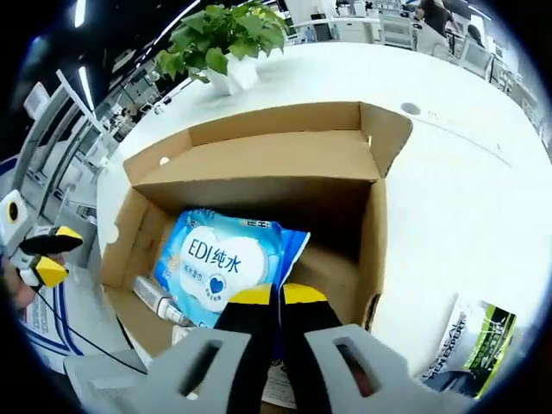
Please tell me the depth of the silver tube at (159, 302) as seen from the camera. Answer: 15.8 cm.
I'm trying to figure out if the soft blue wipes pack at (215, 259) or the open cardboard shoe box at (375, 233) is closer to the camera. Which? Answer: The open cardboard shoe box.
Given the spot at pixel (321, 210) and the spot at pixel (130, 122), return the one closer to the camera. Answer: The spot at pixel (321, 210).
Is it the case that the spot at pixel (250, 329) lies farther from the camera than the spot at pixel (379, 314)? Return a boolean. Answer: False
